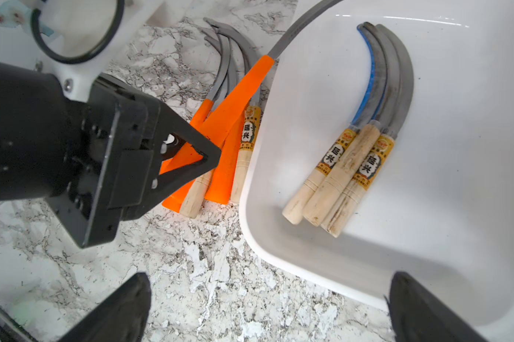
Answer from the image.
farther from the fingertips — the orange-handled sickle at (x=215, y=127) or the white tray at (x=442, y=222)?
the white tray
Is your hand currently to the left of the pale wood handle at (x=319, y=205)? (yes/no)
yes
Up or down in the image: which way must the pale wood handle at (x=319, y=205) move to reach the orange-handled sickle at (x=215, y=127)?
up
